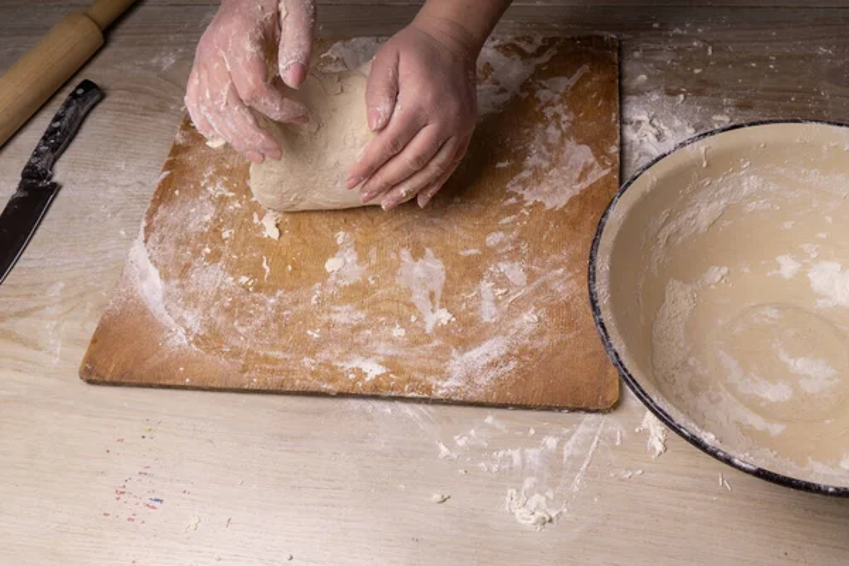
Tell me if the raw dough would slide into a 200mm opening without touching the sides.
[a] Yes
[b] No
a
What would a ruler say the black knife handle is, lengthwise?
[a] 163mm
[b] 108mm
b
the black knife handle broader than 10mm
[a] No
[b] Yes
b
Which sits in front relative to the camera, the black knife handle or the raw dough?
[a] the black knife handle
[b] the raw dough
b
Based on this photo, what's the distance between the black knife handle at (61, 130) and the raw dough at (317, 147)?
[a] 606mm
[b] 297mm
b
